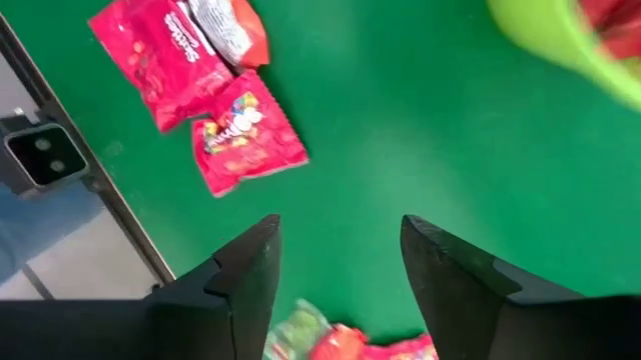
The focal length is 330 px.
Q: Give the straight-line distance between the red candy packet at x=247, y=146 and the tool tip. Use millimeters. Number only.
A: 137
